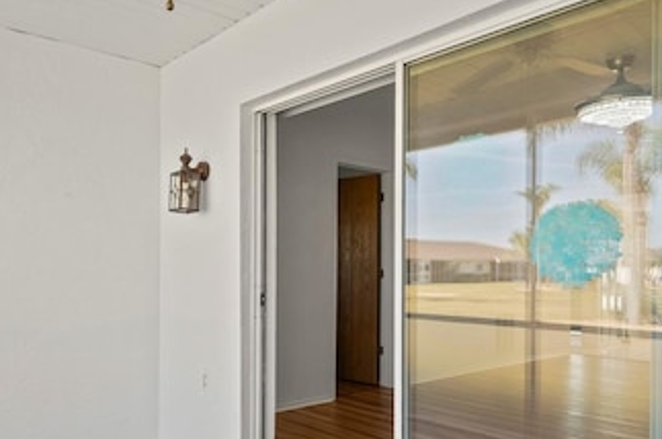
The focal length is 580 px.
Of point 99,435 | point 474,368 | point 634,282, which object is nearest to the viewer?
point 634,282

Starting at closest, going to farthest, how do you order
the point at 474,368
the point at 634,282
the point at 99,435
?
the point at 634,282 < the point at 474,368 < the point at 99,435

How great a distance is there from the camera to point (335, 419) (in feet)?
15.0

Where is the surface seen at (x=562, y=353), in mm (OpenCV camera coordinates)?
(744, 454, 2066)

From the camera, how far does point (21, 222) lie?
9.99 ft

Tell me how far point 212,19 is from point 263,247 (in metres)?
1.29

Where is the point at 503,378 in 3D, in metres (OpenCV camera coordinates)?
(0.61, 0.59, 2.23)

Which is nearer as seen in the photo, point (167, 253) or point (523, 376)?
point (523, 376)

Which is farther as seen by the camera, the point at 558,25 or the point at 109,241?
the point at 109,241

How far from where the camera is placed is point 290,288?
493cm

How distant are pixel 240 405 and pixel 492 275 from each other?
158 centimetres

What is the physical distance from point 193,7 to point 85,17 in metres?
0.60

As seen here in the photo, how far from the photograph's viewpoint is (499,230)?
7.40ft

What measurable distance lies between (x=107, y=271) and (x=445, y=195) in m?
2.13

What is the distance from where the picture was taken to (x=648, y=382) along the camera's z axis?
6.20ft

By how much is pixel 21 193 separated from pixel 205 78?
129 cm

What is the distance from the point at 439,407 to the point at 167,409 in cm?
196

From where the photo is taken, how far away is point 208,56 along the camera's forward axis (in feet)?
11.3

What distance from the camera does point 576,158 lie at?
6.72 feet

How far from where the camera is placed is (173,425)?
3498mm

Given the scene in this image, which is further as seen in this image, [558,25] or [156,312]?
[156,312]

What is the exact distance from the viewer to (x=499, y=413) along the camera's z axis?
87.3 inches

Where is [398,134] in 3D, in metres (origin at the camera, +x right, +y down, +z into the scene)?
(0.26, -0.35, 2.56)
